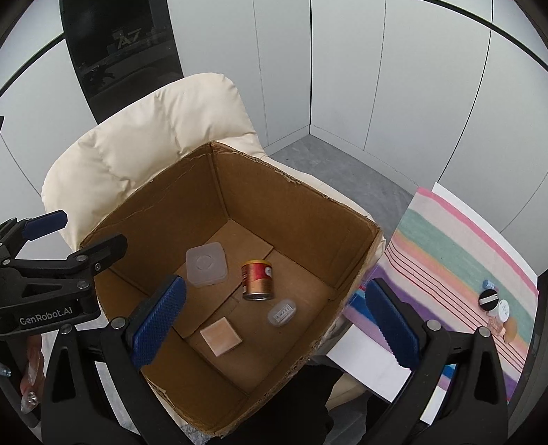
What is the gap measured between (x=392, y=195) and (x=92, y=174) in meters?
1.230

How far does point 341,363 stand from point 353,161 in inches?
45.41

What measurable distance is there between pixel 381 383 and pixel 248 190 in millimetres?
394

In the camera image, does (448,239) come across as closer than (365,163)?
Yes

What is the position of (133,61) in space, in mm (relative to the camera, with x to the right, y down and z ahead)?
(-480, -543, 454)

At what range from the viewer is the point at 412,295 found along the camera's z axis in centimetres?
32.0

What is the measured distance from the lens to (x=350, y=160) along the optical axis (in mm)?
1202

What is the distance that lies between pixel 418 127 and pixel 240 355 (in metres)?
1.081

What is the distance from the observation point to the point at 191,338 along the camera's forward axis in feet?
1.086

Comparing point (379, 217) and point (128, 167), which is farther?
point (379, 217)

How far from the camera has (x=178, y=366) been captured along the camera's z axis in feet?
0.683

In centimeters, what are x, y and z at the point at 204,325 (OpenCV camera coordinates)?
(-12.6, 18.9, 34.9)

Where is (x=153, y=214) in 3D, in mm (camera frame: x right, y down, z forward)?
(-193, -12, 308)

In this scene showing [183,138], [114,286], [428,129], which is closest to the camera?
[114,286]

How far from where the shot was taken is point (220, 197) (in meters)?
0.420

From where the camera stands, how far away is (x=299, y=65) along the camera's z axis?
939 mm

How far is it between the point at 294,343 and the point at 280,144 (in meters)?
1.167

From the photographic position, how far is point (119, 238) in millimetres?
121

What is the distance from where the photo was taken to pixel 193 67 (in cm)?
62.5

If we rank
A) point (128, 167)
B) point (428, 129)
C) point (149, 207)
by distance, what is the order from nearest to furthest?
point (149, 207) → point (128, 167) → point (428, 129)

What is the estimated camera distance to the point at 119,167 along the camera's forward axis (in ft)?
1.133

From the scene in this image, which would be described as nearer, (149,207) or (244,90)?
(149,207)

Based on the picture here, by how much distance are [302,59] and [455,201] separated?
102.5cm
